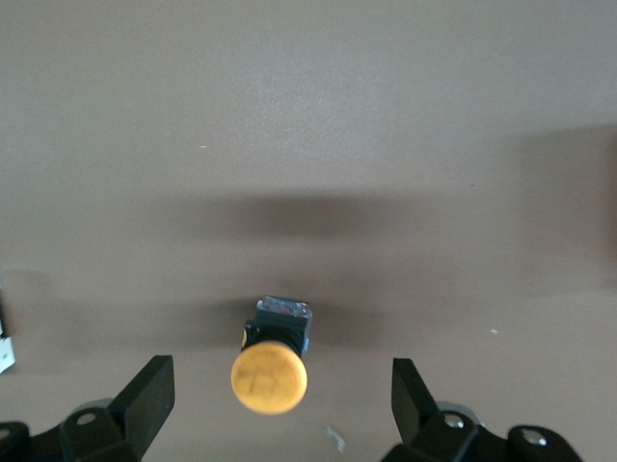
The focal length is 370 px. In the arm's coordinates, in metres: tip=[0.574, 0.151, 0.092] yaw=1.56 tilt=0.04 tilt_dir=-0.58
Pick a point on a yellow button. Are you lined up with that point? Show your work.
Yellow button: at (268, 372)
Spot straight below the gripper: (295, 307)
Gap right in the image ≈ -0.011 m
Gap up in the image ≈ -0.014 m
Image right, in the arm's axes = (cos(yaw), sin(yaw)) = (cos(1.56), sin(1.56)) = (0.011, 1.000)
Image up, in the arm's axes = (-sin(yaw), cos(yaw)) = (-1.000, 0.011)
Move = gap right · image right + gap up · image up = -0.011 · (0.011, 1.000) + (-0.014) · (-1.000, 0.011) = (0.014, -0.011) m
Target = tip + move = (0.574, 0.151) + (0.014, -0.011) = (0.588, 0.140) m
Distance to move = √(0.014² + (-0.011)²) = 0.018 m
Lined up (within 0.02 m)? 0.018 < 0.02, so yes
